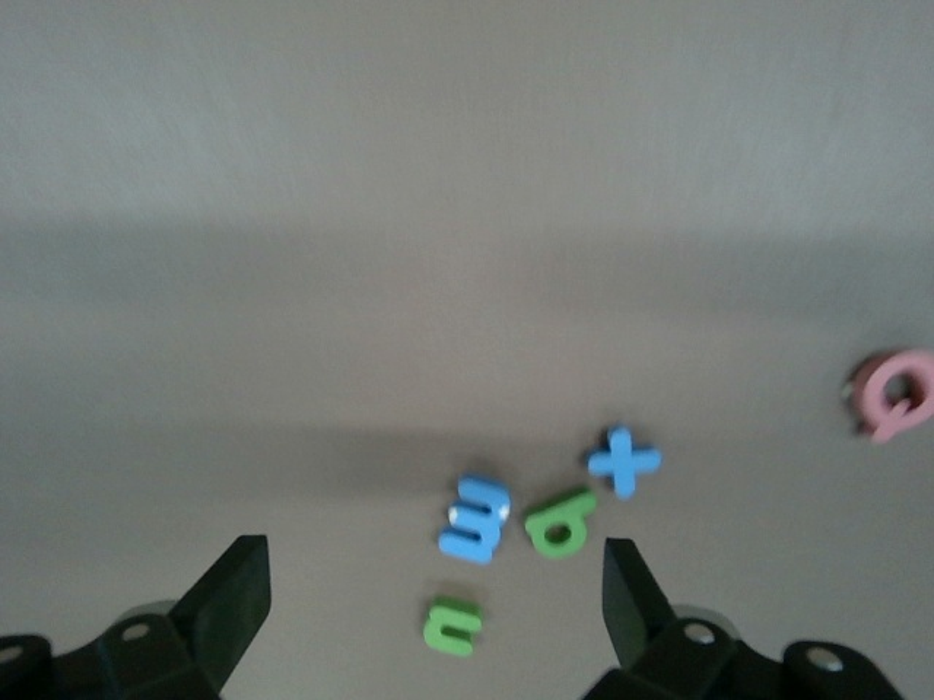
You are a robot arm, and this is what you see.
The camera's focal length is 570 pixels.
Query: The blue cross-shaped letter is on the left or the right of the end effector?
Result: Right
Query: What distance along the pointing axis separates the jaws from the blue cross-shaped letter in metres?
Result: 0.070 meters
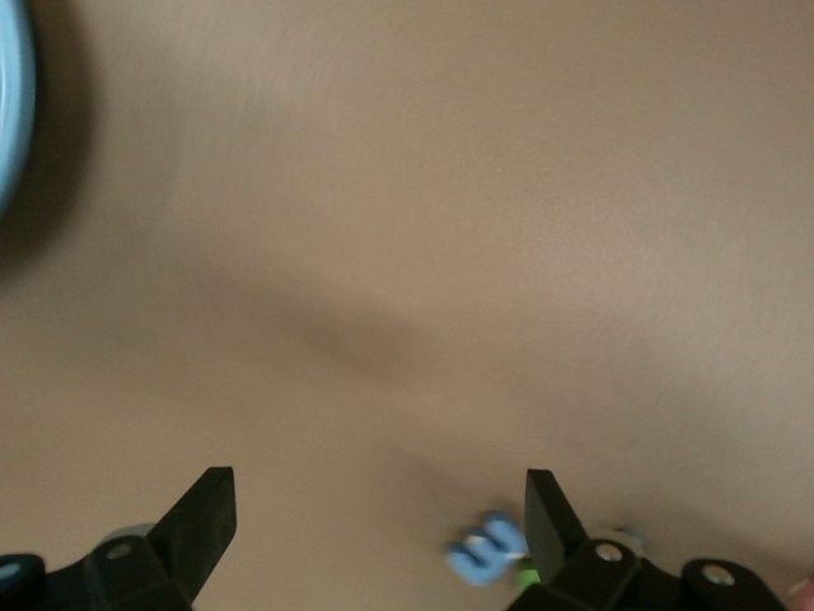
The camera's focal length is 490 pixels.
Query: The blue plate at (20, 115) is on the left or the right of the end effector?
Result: Left
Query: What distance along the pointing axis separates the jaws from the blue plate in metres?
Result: 0.037 meters
